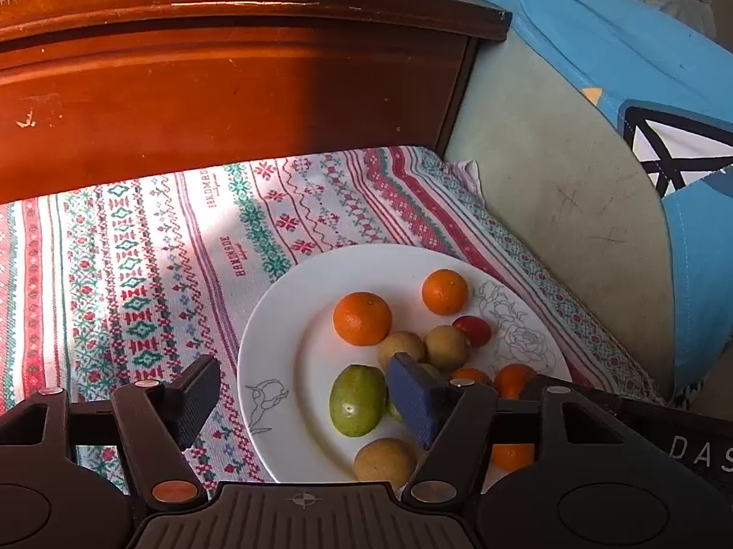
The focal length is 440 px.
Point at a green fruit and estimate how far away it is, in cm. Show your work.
Location: (357, 408)
Edges: (357, 364), (357, 437)
Size in pixels = 437 − 364 = 73 px
True size ≈ 3.6 cm
Distance from the camera = focal length × true size / size in pixels = 440 × 3.6 / 73 = 21.7 cm
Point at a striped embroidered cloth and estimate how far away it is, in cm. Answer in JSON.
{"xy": [8, 297], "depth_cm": 23.9}
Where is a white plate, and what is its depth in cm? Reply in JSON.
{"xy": [280, 339], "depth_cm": 24.1}
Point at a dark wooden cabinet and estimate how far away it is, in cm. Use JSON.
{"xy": [199, 84], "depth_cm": 30.2}
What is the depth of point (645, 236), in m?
0.24
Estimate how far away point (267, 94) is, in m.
0.33
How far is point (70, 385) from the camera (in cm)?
20.8
